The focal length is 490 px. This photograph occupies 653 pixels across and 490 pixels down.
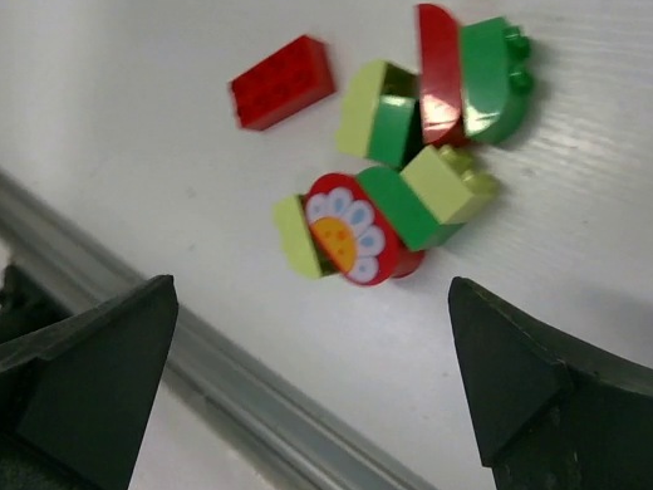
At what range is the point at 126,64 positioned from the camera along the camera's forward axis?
39.5 centimetres

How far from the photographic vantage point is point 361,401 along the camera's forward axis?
286 mm

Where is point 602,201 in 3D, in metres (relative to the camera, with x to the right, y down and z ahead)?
(0.117, -0.018, 0.206)

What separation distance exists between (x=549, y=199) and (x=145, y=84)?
0.311 metres

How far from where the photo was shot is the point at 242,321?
33.8 centimetres

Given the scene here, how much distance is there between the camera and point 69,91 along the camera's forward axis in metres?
0.450

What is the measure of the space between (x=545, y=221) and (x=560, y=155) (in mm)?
30

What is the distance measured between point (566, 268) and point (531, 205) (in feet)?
0.104

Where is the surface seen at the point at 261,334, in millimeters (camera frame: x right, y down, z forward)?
(-43, 59, 328)

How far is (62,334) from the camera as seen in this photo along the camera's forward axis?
0.098m

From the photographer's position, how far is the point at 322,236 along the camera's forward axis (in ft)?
0.832

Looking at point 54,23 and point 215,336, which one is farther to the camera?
point 54,23

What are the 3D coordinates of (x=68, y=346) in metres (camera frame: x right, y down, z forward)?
(-0.048, 0.019, 0.093)

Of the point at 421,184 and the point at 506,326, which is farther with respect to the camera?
the point at 421,184

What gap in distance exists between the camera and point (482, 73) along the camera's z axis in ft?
0.656

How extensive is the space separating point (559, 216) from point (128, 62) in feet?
1.131

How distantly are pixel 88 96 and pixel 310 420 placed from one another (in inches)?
13.25

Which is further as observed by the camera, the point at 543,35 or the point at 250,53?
the point at 250,53

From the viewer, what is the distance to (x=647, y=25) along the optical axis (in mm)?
191

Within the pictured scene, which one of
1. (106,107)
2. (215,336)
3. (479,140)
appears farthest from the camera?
(106,107)

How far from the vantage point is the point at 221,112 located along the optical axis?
334 mm

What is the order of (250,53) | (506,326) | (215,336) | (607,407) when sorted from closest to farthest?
(607,407)
(506,326)
(250,53)
(215,336)

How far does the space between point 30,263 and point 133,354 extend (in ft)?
1.550
